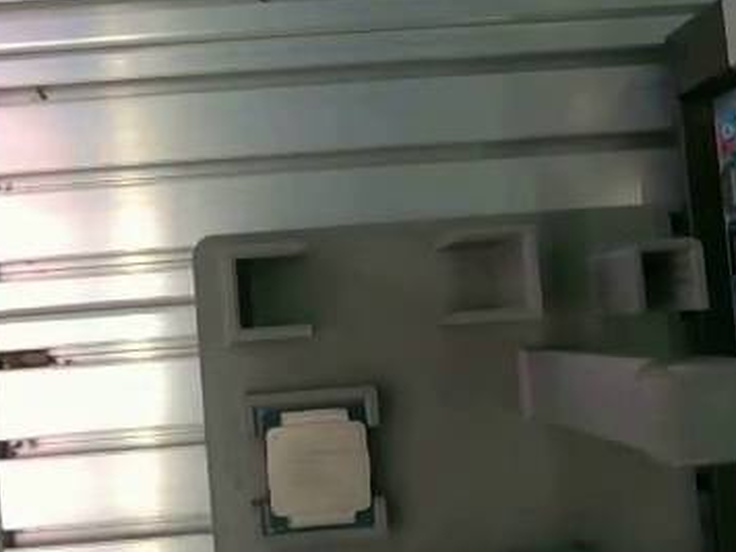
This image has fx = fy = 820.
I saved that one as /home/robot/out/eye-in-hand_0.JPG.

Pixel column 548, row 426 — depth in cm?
Roughly 37.6 cm.
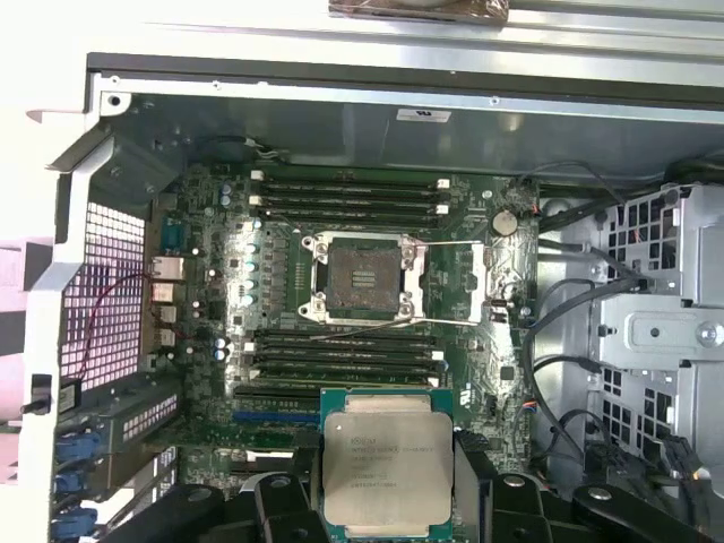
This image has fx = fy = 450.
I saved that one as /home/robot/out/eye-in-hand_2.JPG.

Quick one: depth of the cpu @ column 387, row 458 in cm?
Roughly 14.4 cm.
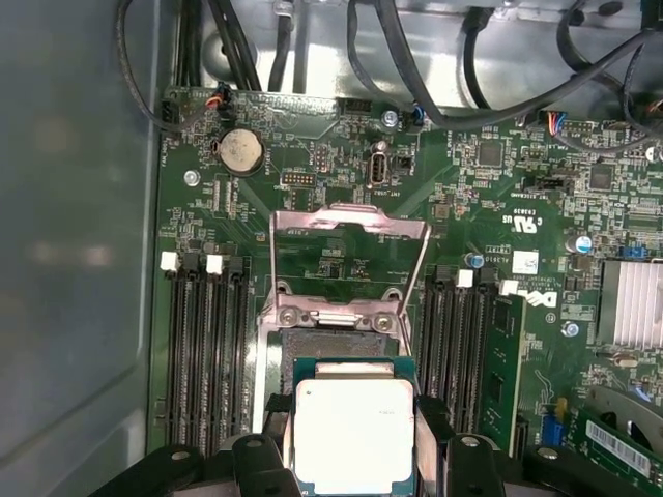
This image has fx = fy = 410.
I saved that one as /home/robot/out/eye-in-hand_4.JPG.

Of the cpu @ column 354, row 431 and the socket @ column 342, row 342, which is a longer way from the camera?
The socket.
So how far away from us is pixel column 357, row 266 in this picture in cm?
Roughly 20.7 cm.
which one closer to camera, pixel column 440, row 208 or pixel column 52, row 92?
Pixel column 52, row 92.
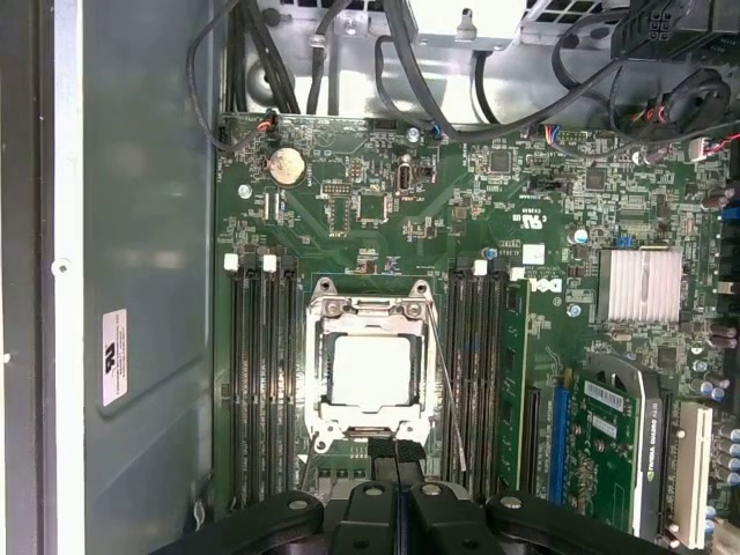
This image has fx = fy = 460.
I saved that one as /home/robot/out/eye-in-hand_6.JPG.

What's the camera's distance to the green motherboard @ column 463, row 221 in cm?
Roughly 27.0 cm.
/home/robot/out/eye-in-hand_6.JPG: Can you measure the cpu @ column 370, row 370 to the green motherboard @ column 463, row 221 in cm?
Roughly 10.3 cm.
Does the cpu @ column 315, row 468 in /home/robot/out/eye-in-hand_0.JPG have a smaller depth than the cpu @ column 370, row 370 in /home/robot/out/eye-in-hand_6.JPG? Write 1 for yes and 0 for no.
0
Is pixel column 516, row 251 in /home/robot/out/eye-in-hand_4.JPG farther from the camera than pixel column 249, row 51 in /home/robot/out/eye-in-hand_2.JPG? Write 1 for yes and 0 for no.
0
